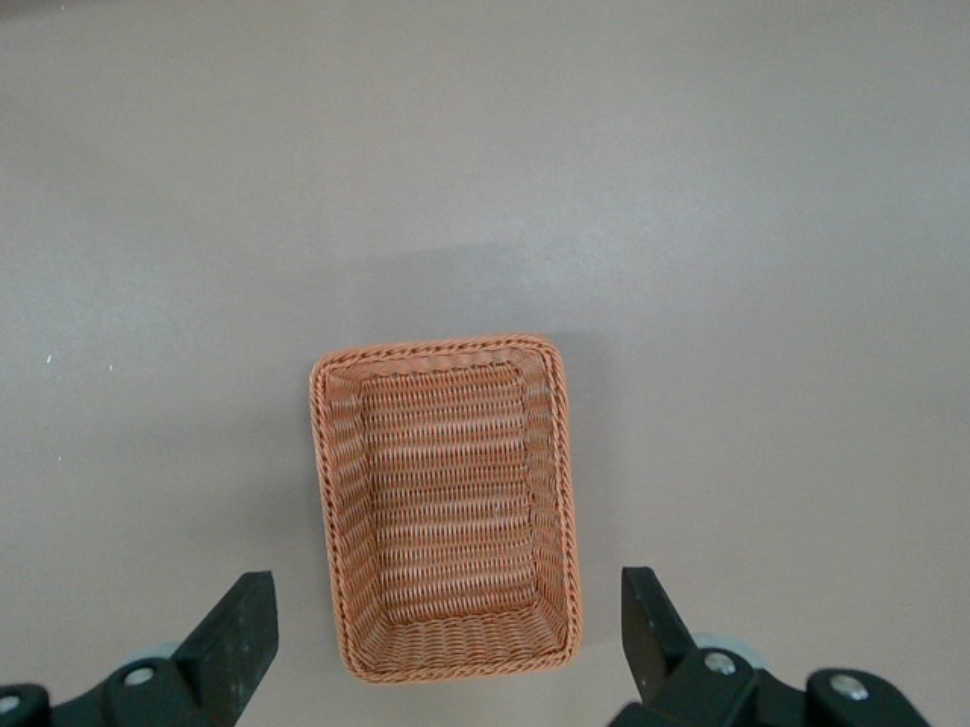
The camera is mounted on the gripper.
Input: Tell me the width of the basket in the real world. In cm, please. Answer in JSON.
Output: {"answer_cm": 23.8}
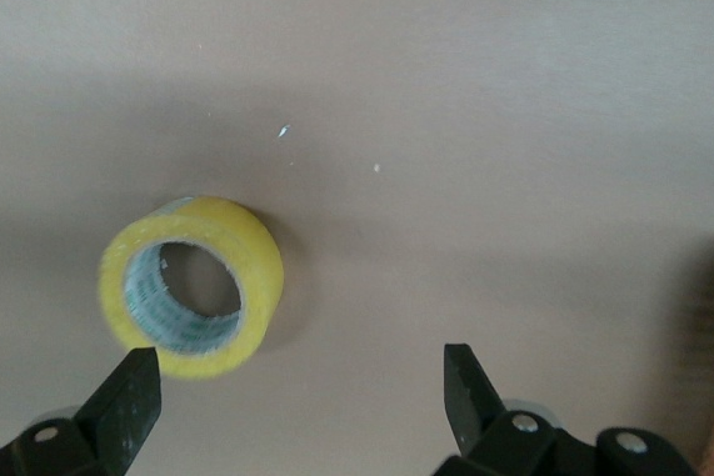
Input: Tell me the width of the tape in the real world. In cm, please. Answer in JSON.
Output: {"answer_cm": 11.4}
